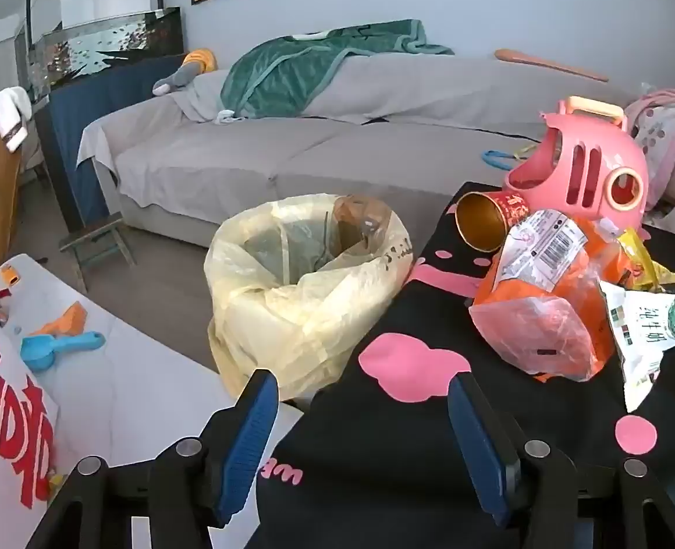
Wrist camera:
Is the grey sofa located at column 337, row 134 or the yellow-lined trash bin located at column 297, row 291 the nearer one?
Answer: That would be the yellow-lined trash bin.
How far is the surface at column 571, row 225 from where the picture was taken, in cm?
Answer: Looks like 25.5cm.
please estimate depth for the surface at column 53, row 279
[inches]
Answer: The depth is 25.0in.
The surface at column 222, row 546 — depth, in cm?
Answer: Around 23.5cm.
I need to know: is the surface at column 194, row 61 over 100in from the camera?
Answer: nope
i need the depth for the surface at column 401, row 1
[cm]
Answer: 121.1cm or so.
